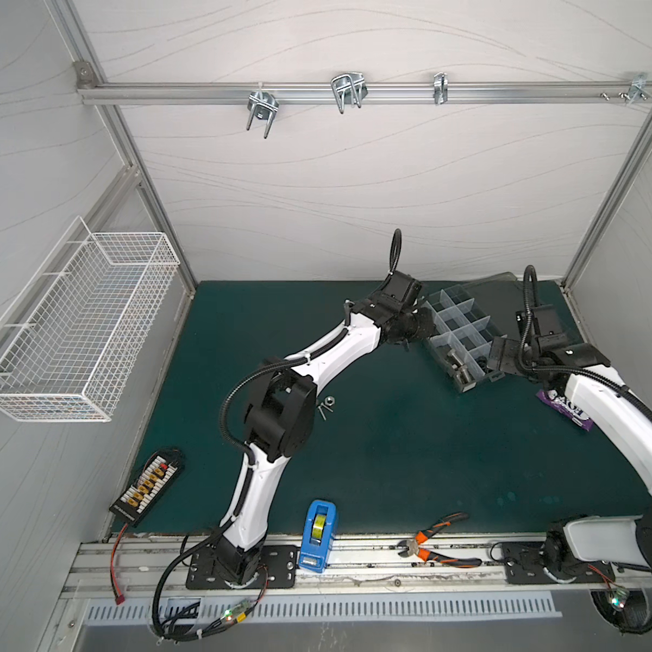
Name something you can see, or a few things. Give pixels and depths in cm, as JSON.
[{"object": "screwdriver bit set case", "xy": [163, 465], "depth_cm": 86.2}]
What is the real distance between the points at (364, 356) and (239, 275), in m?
0.733
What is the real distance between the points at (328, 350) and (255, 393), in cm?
12.3
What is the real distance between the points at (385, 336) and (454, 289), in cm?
57.0
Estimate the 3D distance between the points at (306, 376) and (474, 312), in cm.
72.6
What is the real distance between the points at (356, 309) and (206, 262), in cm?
72.0
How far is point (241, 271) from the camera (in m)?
1.246
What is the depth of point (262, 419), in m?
0.568
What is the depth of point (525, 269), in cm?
68.1
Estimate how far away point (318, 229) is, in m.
1.129
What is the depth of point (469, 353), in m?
1.017
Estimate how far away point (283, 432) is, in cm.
55.2
